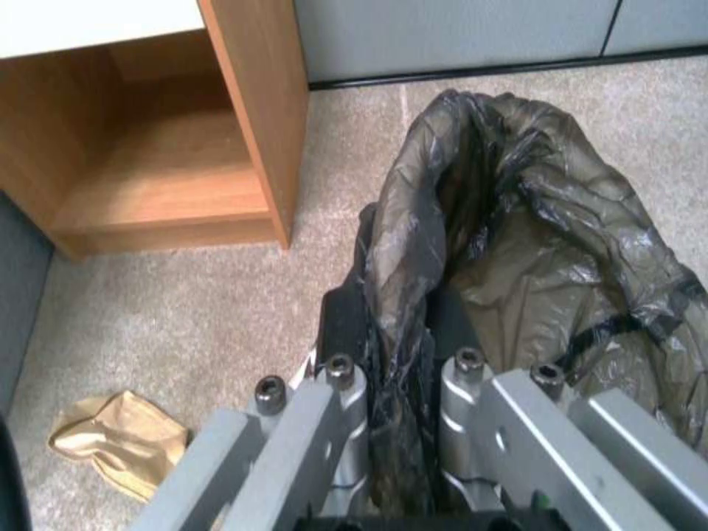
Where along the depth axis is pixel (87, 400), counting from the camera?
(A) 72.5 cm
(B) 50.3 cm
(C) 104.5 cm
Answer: (B) 50.3 cm
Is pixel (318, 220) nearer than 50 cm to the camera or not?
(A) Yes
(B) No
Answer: (B) No
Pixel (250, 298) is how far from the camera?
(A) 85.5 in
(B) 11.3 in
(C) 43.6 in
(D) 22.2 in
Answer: (D) 22.2 in
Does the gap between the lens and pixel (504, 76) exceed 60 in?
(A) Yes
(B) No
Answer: (B) No
